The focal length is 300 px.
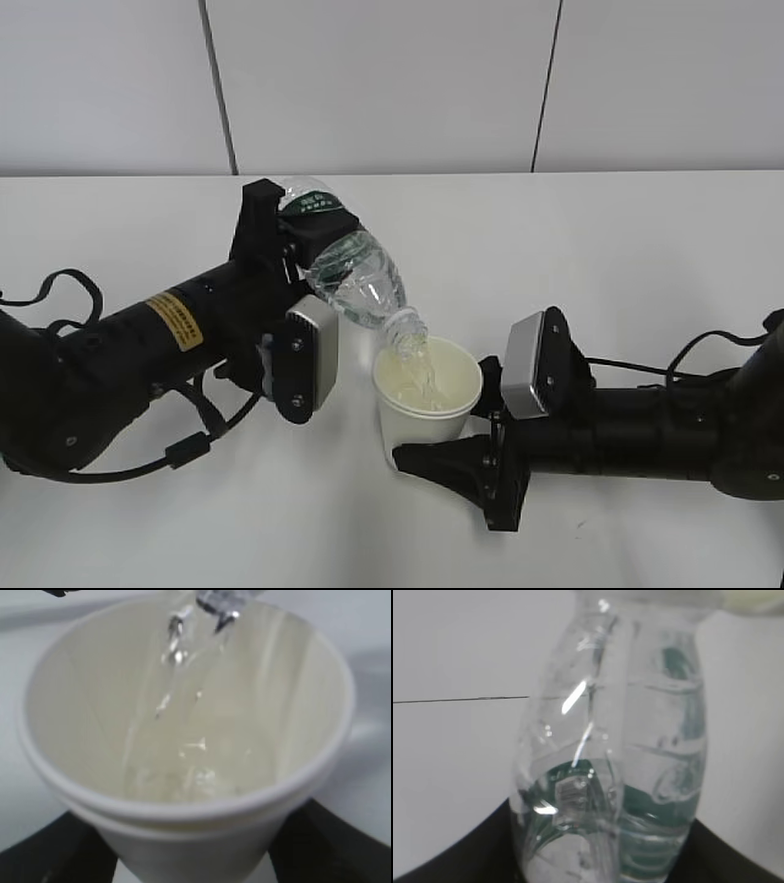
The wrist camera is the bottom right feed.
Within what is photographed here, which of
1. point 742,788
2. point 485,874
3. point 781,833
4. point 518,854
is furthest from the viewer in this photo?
point 742,788

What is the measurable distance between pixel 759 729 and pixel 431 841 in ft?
1.281

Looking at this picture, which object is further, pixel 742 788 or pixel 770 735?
pixel 742 788

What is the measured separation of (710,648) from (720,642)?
1.7cm

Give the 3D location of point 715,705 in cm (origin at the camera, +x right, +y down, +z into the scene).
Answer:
(11.9, -2.0, 28.3)

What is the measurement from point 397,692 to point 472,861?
400 millimetres

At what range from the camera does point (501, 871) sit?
85mm

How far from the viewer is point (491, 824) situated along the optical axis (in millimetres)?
91

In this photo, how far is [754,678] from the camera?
230 mm

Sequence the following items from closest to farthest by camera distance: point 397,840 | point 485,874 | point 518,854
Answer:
point 485,874
point 518,854
point 397,840

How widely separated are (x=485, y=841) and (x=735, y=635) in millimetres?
250

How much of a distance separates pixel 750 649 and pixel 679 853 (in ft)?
0.652

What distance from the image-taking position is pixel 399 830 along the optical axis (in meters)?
0.385

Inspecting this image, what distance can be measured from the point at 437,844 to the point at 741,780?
14.19 inches

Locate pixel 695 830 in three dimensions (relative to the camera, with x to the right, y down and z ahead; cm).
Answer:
(3.2, 3.1, 9.0)

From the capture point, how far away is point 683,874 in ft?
0.286

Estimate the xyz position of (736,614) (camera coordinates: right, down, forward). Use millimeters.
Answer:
(122, -92, 249)

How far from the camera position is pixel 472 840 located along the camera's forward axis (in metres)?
0.083

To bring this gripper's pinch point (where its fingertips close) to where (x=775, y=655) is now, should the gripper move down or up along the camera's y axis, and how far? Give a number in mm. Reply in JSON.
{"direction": "up", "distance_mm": 80}

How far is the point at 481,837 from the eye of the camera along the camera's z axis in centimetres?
8.4

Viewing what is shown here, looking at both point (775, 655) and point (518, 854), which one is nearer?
point (518, 854)

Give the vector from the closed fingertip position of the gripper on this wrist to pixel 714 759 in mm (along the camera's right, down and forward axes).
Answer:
(118, 0, 167)

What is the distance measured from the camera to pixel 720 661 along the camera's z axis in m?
0.274

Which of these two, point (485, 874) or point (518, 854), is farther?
point (518, 854)

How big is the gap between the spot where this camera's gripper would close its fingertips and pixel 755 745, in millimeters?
167

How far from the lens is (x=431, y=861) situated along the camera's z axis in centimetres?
7.3

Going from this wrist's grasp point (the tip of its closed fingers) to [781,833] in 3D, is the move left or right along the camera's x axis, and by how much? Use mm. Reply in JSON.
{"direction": "right", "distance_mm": 129}
